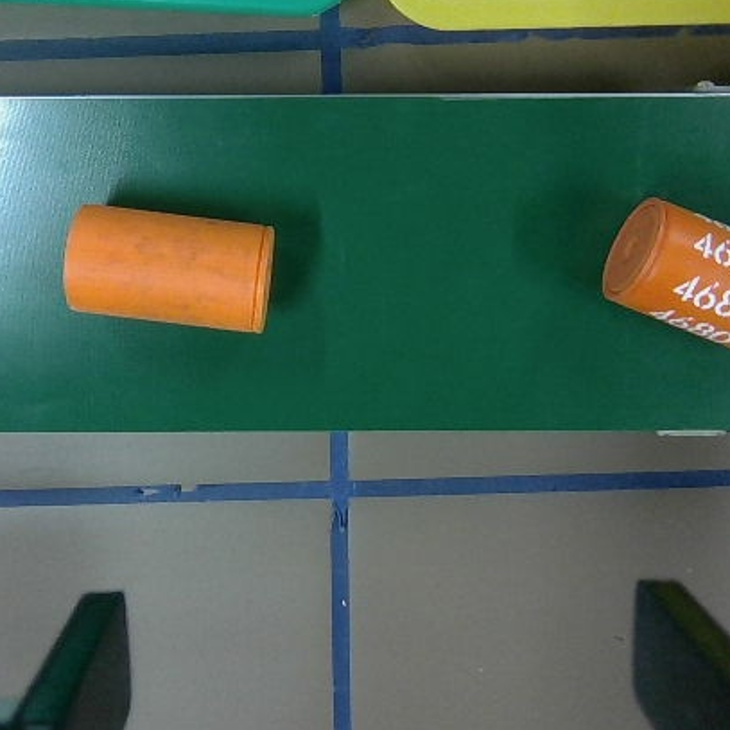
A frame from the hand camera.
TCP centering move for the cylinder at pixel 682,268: right by 13.2cm, then up by 5.3cm
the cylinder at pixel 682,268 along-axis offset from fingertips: 17.5cm
